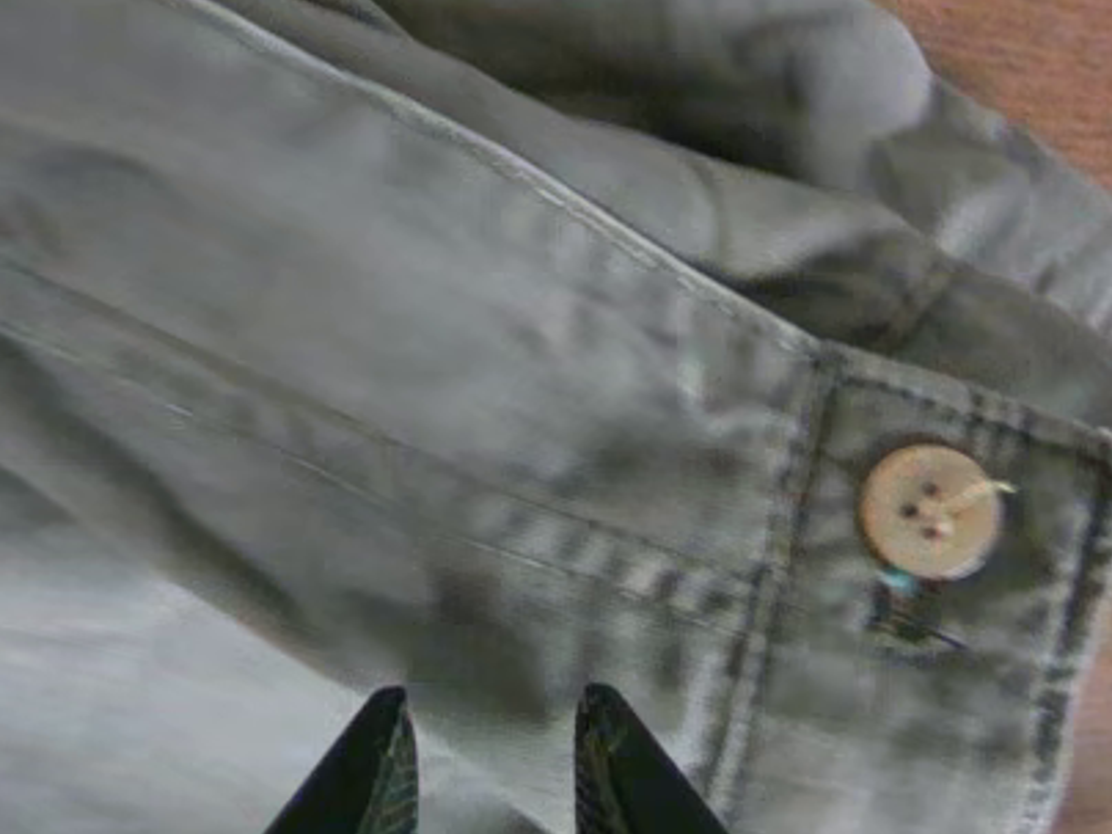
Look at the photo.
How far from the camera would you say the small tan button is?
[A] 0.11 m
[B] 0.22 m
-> A
